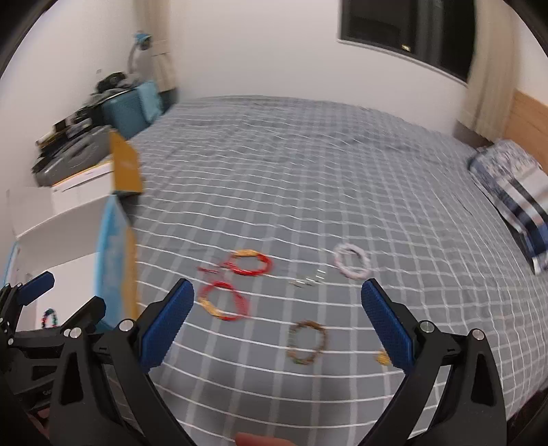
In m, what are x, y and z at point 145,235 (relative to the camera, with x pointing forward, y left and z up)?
(0.369, 0.276, -0.024)

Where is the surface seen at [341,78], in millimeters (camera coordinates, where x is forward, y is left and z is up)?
(877, -319, 751)

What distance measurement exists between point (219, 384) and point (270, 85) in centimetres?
122.6

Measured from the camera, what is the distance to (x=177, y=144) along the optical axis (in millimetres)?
723

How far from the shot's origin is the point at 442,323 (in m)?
0.25

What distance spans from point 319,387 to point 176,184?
0.55 meters

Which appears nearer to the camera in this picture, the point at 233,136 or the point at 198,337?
the point at 198,337

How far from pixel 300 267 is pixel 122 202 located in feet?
1.56

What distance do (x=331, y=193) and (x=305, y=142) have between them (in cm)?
31.8

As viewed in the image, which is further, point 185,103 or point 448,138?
point 185,103

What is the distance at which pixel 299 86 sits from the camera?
3.129ft

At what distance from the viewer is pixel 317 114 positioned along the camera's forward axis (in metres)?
0.88

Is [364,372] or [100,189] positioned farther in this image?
[100,189]

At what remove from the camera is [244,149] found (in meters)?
0.68

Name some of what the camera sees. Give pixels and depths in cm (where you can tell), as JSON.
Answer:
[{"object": "pale pink ring", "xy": [352, 265]}, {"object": "checked bedspread", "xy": [308, 178], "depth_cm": 55.6}]

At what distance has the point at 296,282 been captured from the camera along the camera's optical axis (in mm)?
316

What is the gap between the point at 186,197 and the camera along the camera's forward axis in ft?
1.53

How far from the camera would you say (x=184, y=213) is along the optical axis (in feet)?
1.38
